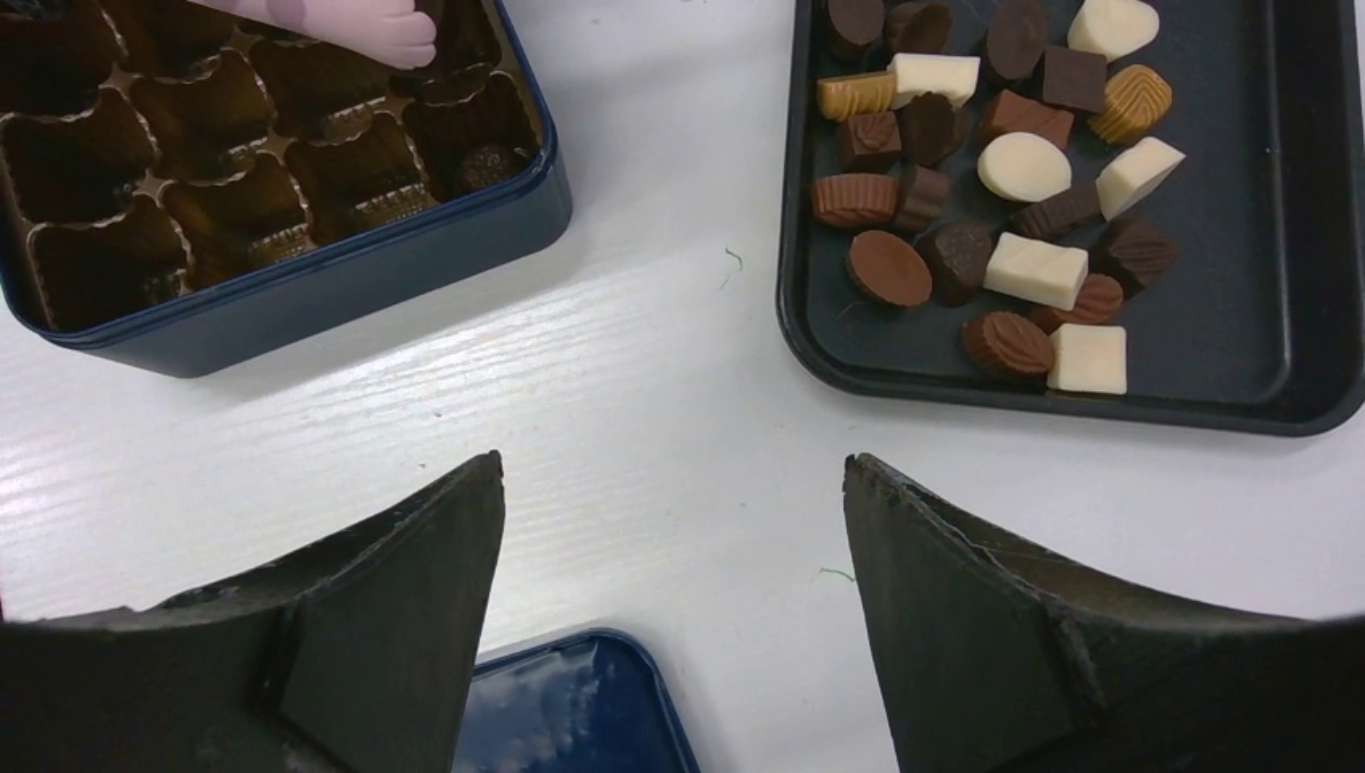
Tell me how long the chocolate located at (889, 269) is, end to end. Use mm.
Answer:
36
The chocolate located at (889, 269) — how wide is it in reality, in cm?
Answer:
2.6
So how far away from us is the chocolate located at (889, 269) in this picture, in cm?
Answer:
27.8
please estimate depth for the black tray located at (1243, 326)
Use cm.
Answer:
29.8
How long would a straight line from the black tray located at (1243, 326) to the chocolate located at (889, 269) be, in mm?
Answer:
162
